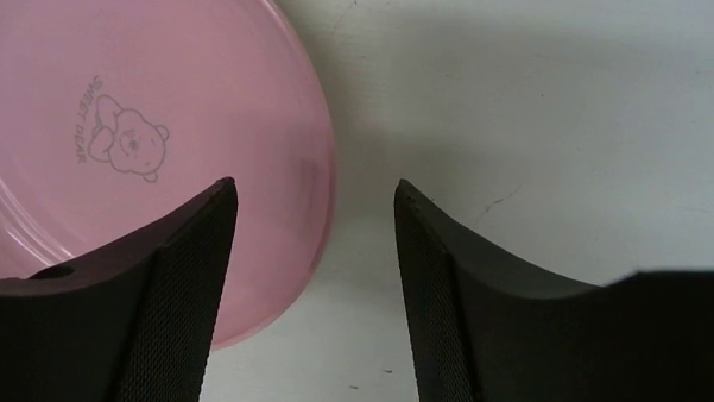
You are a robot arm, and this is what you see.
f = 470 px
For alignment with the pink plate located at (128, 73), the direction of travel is left.
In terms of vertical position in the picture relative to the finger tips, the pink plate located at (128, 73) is further up.
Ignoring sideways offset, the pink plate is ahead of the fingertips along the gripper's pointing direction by 73 mm.
